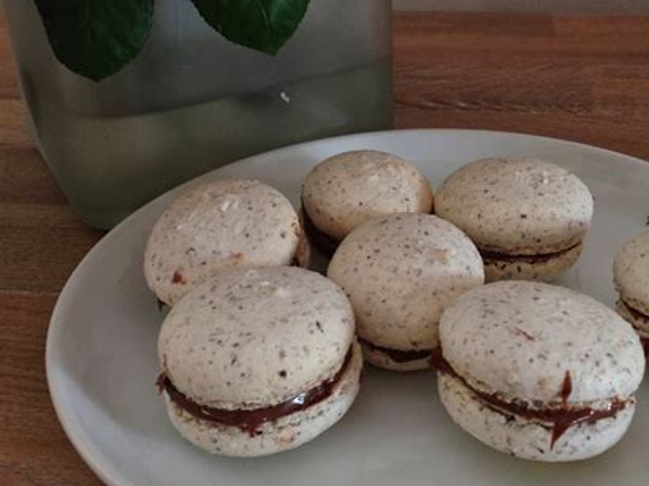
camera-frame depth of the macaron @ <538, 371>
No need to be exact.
Somewhere near 38 centimeters.
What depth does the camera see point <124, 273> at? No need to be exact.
Point <124, 273> sits about 45 centimeters away.
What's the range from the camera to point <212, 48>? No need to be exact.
47 centimeters, roughly.
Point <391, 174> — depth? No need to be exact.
Point <391, 174> sits about 47 centimeters away.
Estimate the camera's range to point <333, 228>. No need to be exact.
Somewhere near 46 centimeters.
